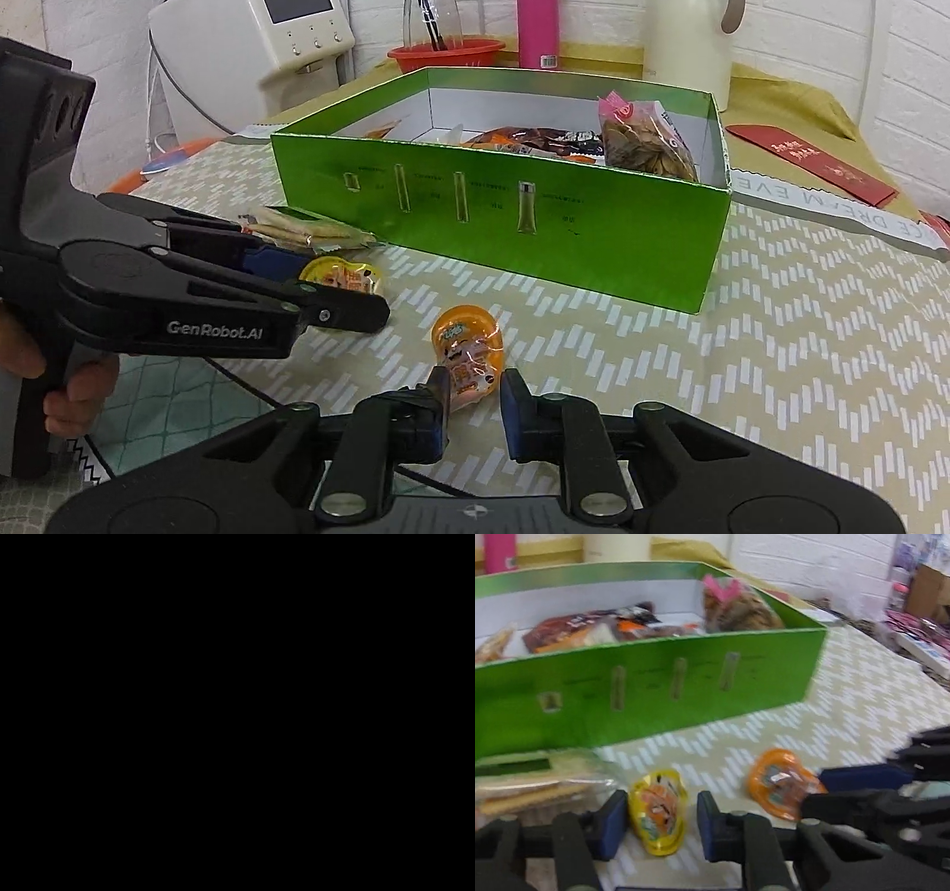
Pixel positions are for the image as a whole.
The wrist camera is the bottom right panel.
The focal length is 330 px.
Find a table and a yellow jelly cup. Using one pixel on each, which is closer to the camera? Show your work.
Table: at (825, 734), depth ≈ 24.0 cm
Yellow jelly cup: at (657, 818), depth ≈ 14.5 cm
Depths: 14.5 < 24.0
Answer: yellow jelly cup
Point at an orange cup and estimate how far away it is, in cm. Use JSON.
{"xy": [780, 787], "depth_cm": 17.5}
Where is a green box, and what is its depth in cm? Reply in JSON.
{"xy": [621, 694], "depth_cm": 18.3}
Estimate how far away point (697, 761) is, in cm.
20.2
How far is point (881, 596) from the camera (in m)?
1.147
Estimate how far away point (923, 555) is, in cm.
113.0
